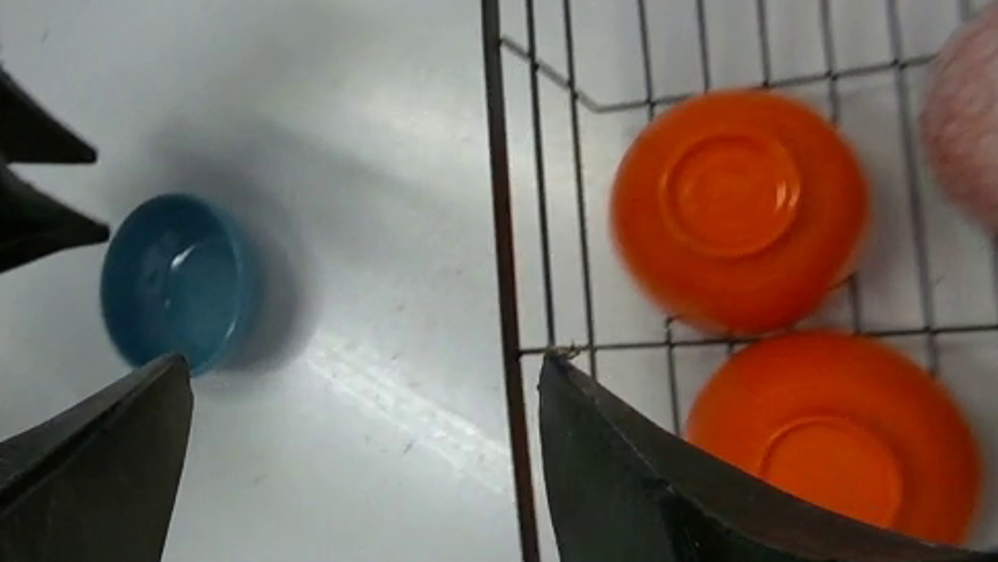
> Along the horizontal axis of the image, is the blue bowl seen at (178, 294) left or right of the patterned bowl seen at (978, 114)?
Left
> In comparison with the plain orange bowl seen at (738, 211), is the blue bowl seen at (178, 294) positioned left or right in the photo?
Left
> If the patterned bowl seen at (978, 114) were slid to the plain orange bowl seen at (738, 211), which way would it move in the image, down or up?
Down
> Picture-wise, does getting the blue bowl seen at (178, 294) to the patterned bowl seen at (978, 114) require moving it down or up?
Up
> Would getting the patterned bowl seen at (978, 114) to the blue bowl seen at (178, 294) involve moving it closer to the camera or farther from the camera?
Farther
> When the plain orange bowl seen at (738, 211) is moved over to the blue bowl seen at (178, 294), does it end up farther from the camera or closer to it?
Farther
